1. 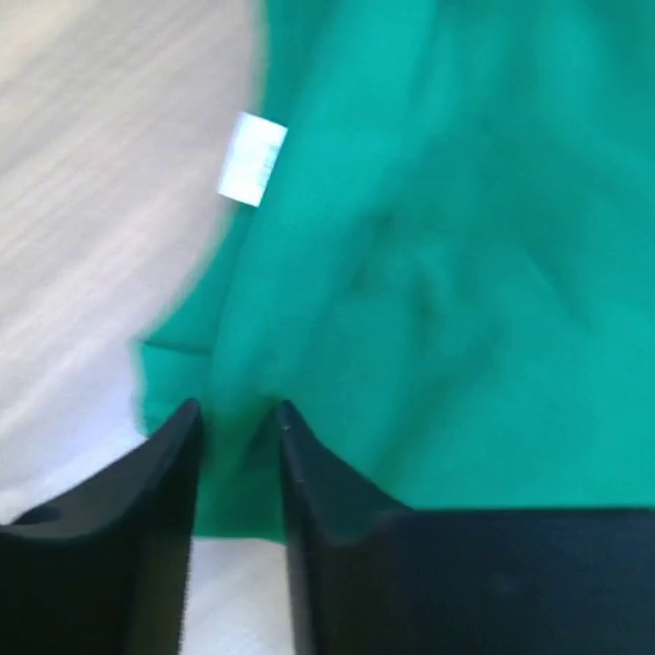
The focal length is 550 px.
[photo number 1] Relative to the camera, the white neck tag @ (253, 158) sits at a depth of 8.1 inches.
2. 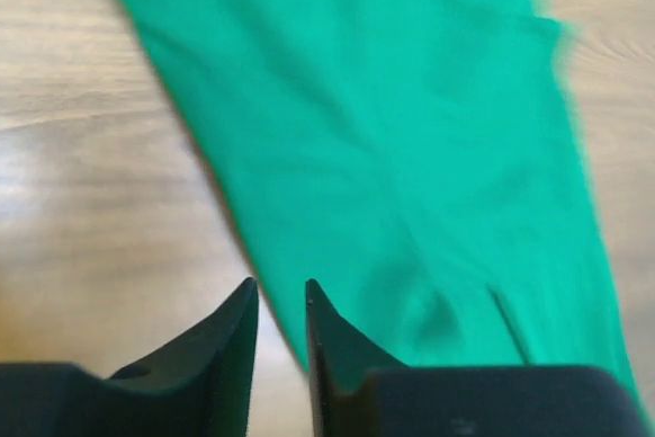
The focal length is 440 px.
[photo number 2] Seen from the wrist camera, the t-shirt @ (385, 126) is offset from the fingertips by 2.1 inches right.
